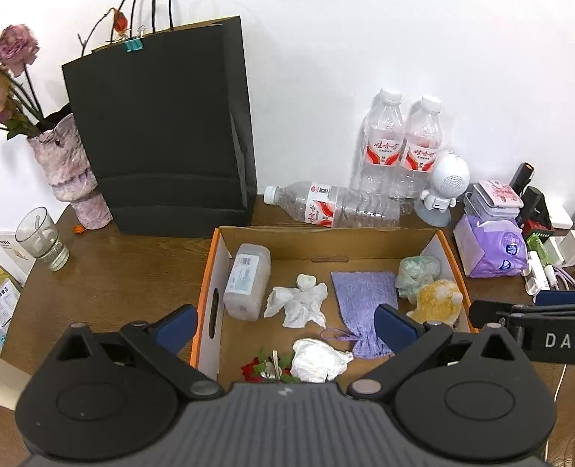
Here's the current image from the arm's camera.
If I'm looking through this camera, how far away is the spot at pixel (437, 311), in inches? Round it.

Around 11 in.

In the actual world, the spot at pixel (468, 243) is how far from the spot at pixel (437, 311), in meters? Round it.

0.19 m

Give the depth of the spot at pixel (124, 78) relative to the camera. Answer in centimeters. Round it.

I'd say 26 cm.

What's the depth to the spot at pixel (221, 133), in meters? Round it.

About 0.31 m from the camera.

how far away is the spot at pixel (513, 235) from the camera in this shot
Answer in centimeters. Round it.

Somewhere near 37 cm.

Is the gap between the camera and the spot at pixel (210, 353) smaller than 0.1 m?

no

